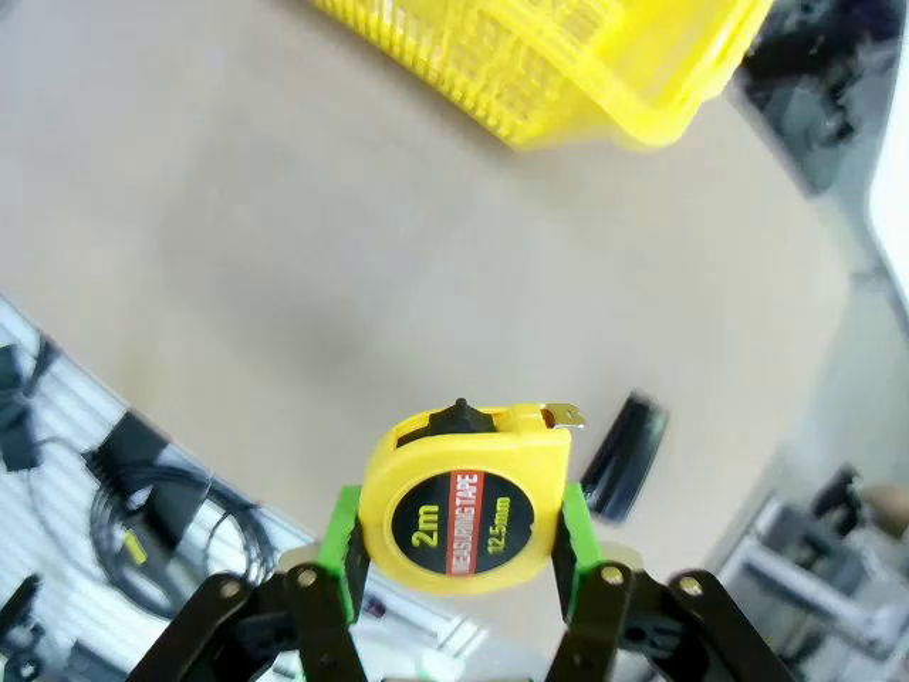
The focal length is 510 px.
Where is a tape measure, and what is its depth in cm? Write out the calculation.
Pixel: (462, 490)
Edge pixels: (369, 466), (559, 513)
Apparent size = sqrt((559 - 369)^2 + (513 - 466)^2) = 196 px
Physical size: about 4.9 cm
Distance from the camera = focal length * physical size / apparent size = 510 * 4.9 / 196 = 12.8 cm
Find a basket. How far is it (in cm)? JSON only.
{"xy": [516, 81], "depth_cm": 28.0}
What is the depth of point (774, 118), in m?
1.100
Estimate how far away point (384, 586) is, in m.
0.584
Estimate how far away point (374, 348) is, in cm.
40.5
